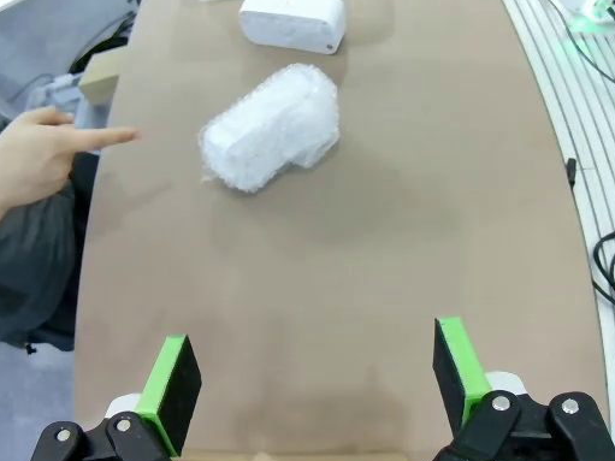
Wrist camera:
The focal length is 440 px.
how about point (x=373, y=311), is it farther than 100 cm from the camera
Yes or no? No
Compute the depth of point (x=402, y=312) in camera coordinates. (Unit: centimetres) Roughly 44 cm
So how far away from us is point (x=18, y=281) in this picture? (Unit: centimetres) Roughly 54 cm
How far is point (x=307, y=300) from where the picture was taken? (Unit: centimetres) Roughly 45 cm
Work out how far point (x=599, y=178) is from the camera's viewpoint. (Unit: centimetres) Roughly 59 cm
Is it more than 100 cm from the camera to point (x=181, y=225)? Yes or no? No
